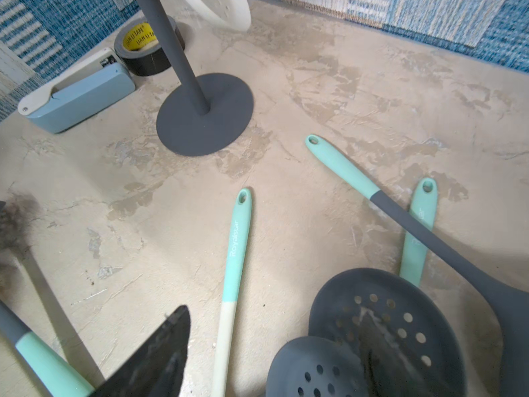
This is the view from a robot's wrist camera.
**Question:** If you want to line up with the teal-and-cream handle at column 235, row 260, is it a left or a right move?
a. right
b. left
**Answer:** b

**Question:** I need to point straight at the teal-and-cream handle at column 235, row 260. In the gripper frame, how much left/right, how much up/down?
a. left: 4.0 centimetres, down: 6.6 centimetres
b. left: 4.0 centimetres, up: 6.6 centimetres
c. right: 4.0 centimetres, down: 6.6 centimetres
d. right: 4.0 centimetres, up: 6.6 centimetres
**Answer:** a

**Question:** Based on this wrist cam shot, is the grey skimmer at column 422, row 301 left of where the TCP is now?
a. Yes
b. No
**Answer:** b

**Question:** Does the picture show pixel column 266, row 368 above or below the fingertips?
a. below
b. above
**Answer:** a

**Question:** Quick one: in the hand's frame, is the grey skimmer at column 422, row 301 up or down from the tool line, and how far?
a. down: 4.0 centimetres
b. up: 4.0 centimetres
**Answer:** a

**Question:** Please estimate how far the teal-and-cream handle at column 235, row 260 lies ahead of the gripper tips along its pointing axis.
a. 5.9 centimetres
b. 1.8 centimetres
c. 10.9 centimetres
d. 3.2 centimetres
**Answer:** c

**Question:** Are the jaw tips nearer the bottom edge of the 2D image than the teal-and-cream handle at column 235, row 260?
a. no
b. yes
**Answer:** b

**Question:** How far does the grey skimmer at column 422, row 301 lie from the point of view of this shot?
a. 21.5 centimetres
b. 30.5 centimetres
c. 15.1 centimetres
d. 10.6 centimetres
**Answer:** c

